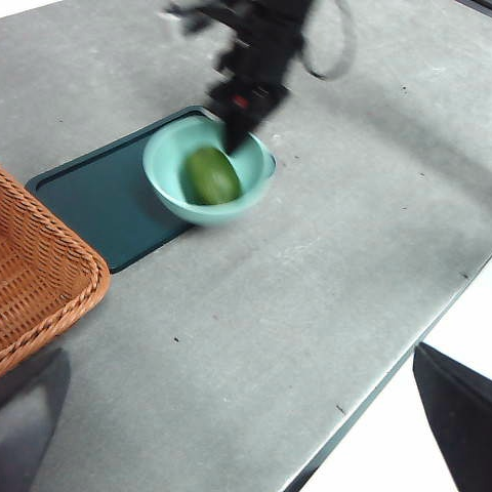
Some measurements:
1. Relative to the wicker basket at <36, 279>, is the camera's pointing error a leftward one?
no
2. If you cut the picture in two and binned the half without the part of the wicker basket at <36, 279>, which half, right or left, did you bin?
right
